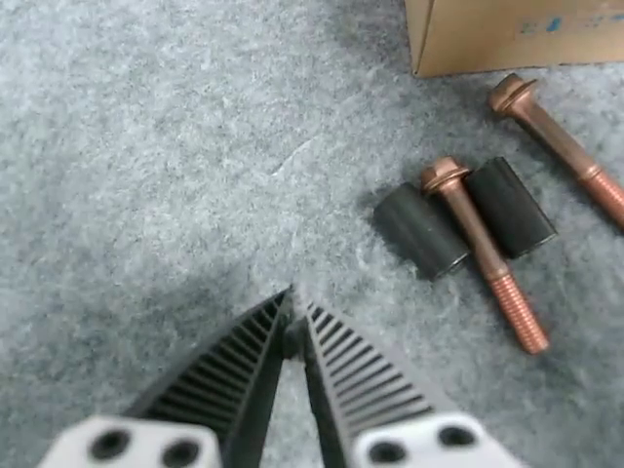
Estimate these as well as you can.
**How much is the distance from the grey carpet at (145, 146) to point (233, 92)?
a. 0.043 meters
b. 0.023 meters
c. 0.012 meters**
a. 0.043 meters

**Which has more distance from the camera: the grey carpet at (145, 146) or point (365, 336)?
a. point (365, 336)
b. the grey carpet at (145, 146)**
b. the grey carpet at (145, 146)

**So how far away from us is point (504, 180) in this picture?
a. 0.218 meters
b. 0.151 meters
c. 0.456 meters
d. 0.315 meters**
b. 0.151 meters

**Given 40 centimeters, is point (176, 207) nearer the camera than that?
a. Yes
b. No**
a. Yes

